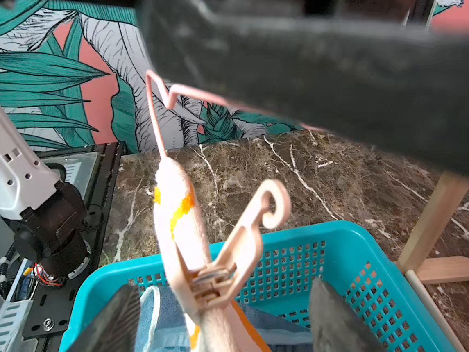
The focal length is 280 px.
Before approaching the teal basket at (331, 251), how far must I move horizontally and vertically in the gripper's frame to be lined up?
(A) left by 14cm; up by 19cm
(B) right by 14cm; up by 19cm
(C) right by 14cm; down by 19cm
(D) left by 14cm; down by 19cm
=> C
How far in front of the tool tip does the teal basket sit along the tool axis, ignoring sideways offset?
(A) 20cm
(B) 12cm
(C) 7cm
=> A
